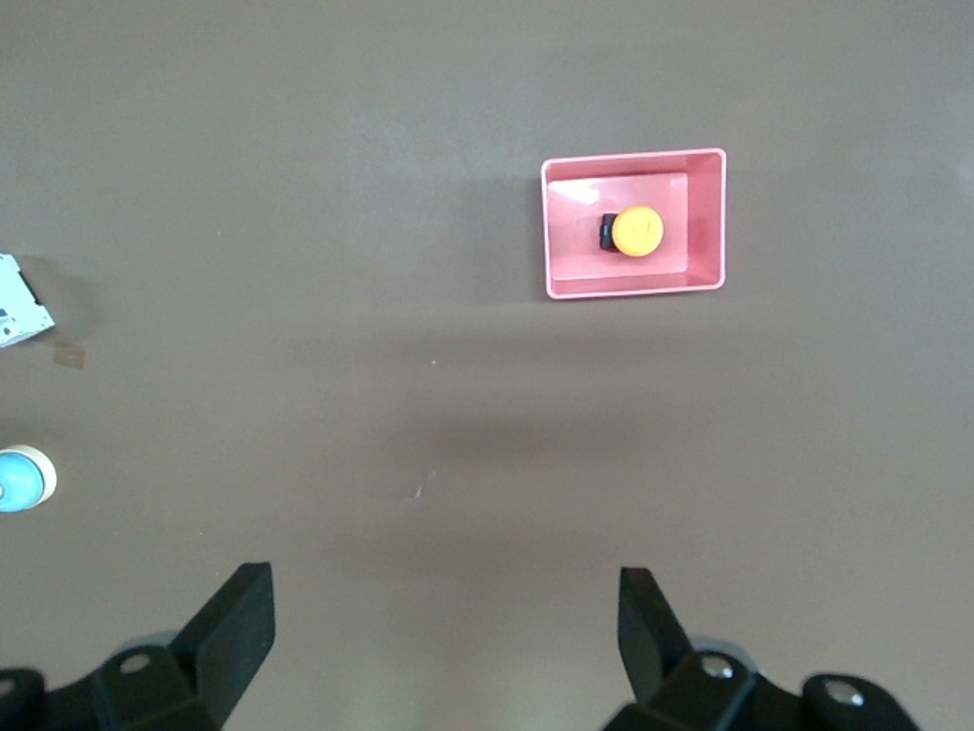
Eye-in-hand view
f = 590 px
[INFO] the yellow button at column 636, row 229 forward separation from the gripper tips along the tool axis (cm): 31.0
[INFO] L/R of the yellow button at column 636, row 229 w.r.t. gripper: right
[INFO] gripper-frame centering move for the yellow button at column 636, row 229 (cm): right: 12.7, up: 13.3
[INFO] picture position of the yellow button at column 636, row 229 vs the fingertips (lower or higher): higher
